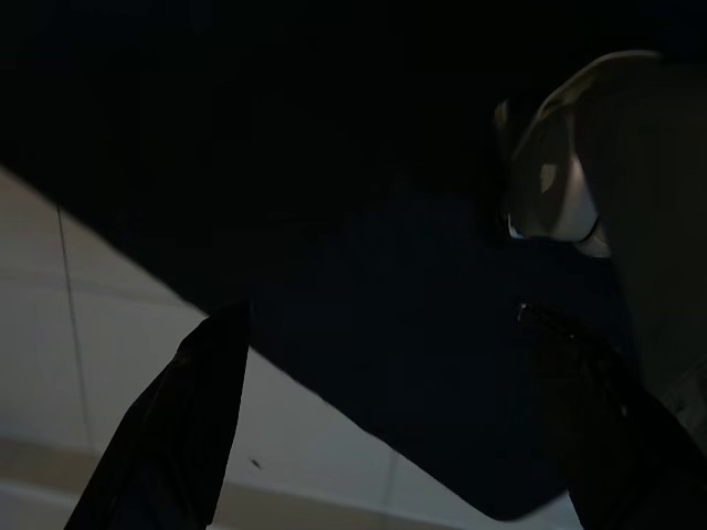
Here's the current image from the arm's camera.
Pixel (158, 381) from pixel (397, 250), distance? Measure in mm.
398 millimeters.

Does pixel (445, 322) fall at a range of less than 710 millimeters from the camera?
Yes.

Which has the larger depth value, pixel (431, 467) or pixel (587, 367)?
Pixel (431, 467).

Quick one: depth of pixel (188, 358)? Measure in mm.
81 millimeters.

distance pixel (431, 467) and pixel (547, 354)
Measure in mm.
599 millimeters.

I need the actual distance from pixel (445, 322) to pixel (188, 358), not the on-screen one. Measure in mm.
431 millimeters.

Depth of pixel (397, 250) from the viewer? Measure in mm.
464 millimeters.

